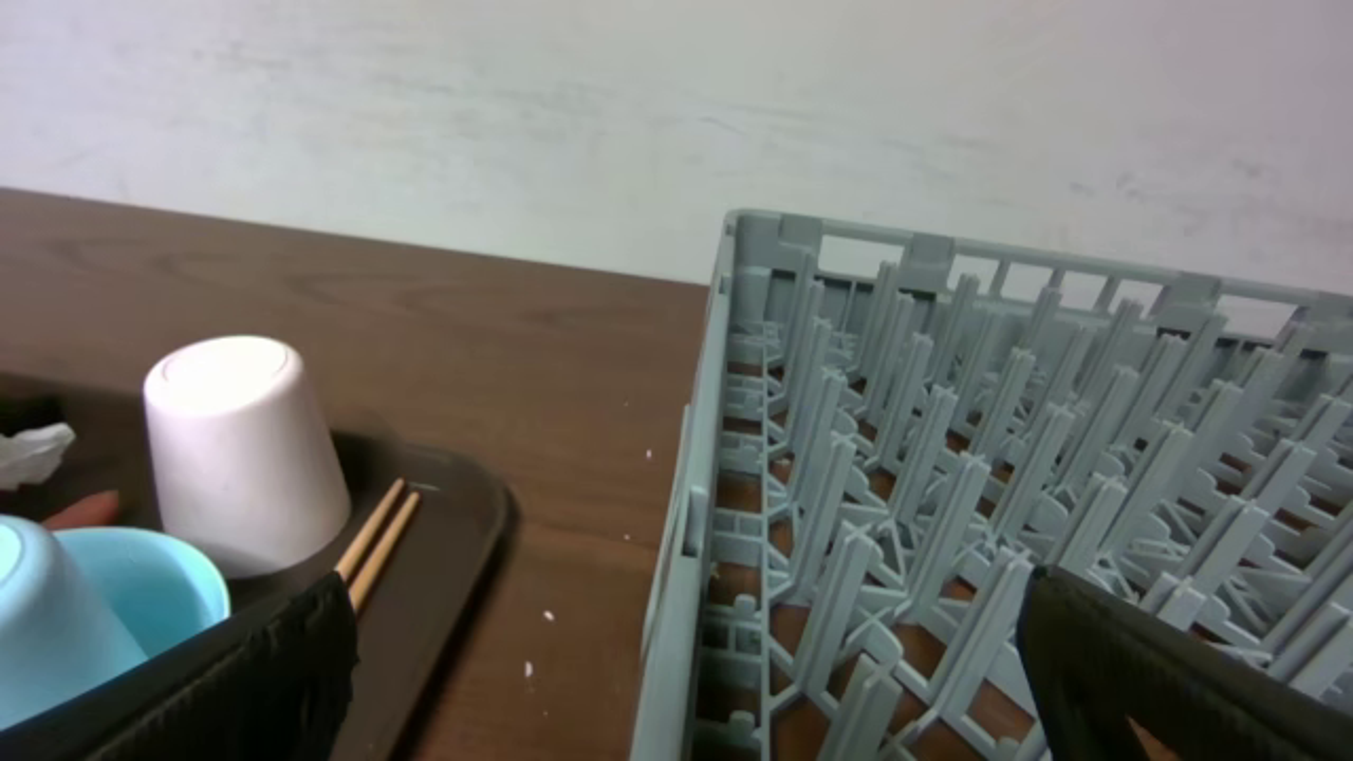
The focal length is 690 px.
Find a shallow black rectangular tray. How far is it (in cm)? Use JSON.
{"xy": [415, 603], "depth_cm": 28.9}
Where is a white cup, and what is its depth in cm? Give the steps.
Position in the image: (250, 493)
Endpoints: (209, 341), (272, 572)
Size in pixels = √((272 − 209)² + (572 − 341)²) = 239 px
Physical size ≈ 10.1 cm
Depth = focal length × physical size ÷ size in pixels = 690 × 10.1 ÷ 239 = 29.2 cm
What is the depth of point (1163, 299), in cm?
47.0
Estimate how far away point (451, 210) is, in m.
0.604
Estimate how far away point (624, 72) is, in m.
0.536
